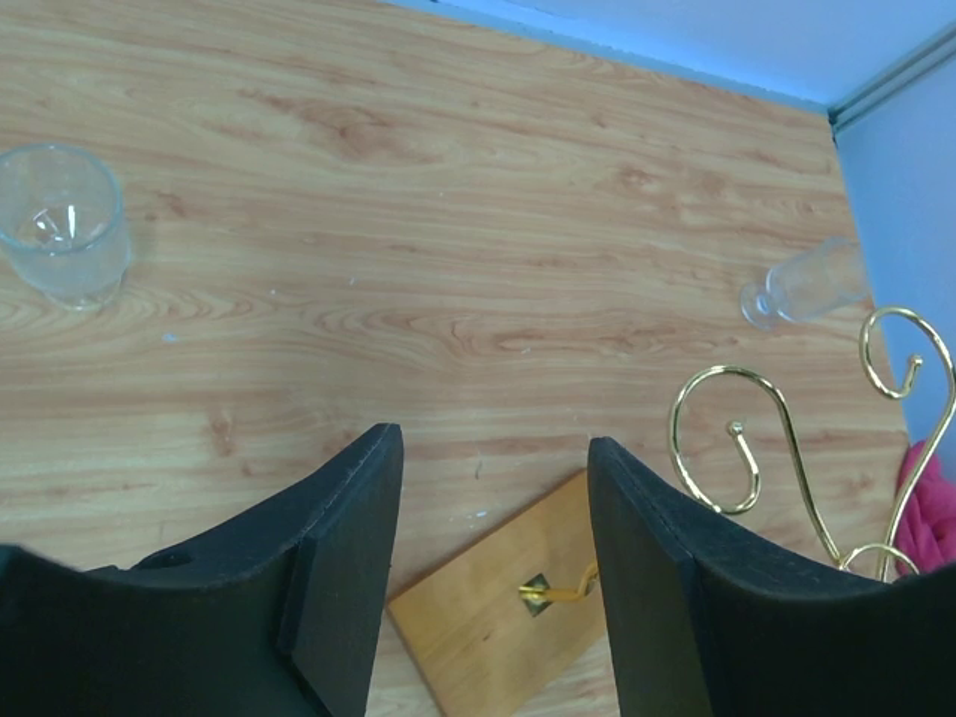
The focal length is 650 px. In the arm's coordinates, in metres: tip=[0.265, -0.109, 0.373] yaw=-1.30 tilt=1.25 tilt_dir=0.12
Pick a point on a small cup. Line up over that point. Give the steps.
Small cup: at (47, 194)
Where the gripper would land: (288, 545)
Offset right in the picture ≈ -0.175 m
Offset up in the picture ≈ 0.189 m
Picture right, in the arm's axes = (cos(yaw), sin(yaw)) = (cos(-1.30), sin(-1.30)) = (0.267, -0.964)
Picture up, in the arm's axes = (-sin(yaw), cos(yaw)) = (0.964, 0.267)
Move = offset right * picture right + offset up * picture up = -0.175 * (0.267, -0.964) + 0.189 * (0.964, 0.267) = (0.135, 0.219) m
Goal = tip + move = (0.265, -0.109) + (0.135, 0.219) = (0.400, 0.110) m
Length of the move = sqrt(0.135^2 + 0.219^2) = 0.257 m
Lined up to begin with (within 0.02 m)? 0.257 >= 0.02, so no
